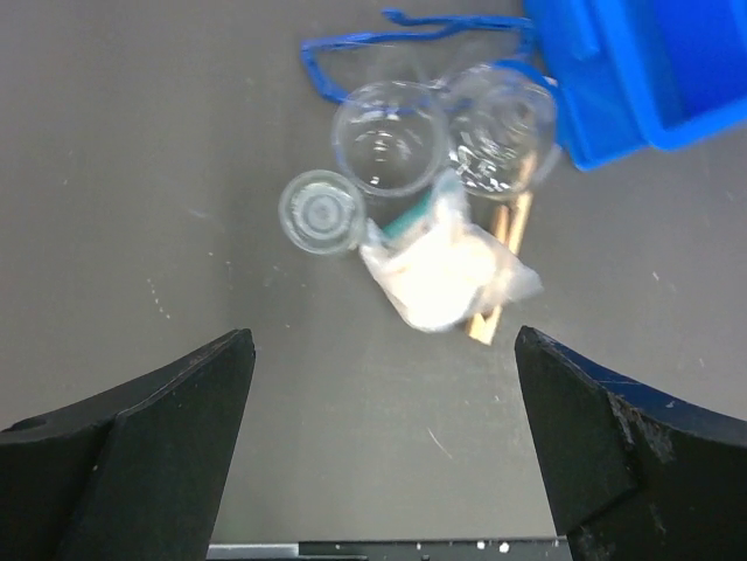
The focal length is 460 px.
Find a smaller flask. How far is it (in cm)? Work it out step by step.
Position in the image: (321, 212)
Edge pixels: (279, 220), (364, 205)
Size in pixels = sqrt((364 - 279)^2 + (220 - 205)^2) = 86 px
Physical size: about 4.0 cm
Distance from the camera = focal length * physical size / size in pixels = 460 * 4.0 / 86 = 21.4 cm
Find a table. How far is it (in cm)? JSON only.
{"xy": [140, 140], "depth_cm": 28.4}
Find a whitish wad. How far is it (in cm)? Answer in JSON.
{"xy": [438, 267], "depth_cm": 26.4}
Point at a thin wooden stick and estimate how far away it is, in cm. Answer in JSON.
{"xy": [517, 224], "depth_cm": 29.6}
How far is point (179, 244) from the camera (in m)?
0.29
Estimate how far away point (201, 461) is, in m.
0.11
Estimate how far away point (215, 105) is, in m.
0.29
